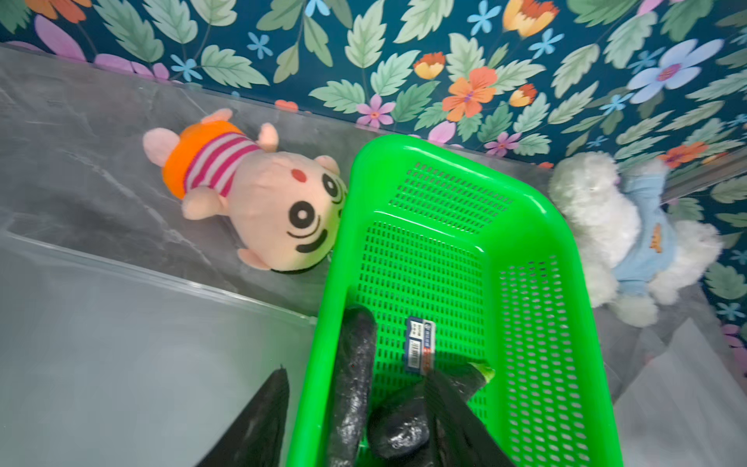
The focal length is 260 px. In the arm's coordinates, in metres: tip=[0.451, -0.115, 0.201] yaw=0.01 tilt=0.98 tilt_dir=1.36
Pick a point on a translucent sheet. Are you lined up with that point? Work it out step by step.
Translucent sheet: pixel (121, 343)
Going straight down, the gripper lands at: (320, 380)
Gap right in the picture ≈ -0.151 m
Gap up in the picture ≈ 0.026 m
Picture right, in the arm's axes = (cos(yaw), sin(yaw)) = (cos(0.01), sin(0.01)) = (1.000, 0.010)
Picture up, in the arm's axes = (-sin(yaw), cos(yaw)) = (-0.010, 1.000)
Move = gap right × picture right + gap up × picture up = -0.151 × (1.000, 0.010) + 0.026 × (-0.010, 1.000) = (-0.151, 0.024) m
Goal = tip + move = (0.451, -0.115) + (-0.151, 0.024) = (0.300, -0.091) m
Distance to move = √((-0.151)² + 0.024²) = 0.153 m
Lined up (within 0.02 m)? 0.153 ≥ 0.02, so no
